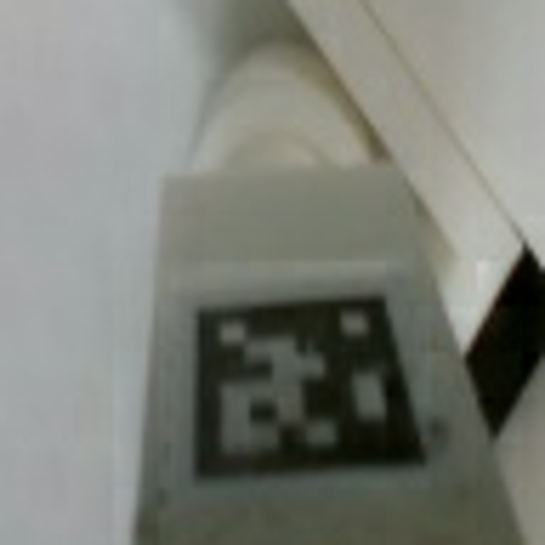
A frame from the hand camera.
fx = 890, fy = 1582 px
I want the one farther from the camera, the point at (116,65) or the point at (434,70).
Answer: The point at (116,65) sits farther back.
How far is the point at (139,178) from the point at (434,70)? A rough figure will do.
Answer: Roughly 6cm.
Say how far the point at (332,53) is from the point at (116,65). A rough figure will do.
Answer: roughly 4cm
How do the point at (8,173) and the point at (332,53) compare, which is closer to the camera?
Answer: The point at (332,53) is the nearer one.
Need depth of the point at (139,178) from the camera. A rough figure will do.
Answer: Its depth is about 16cm.
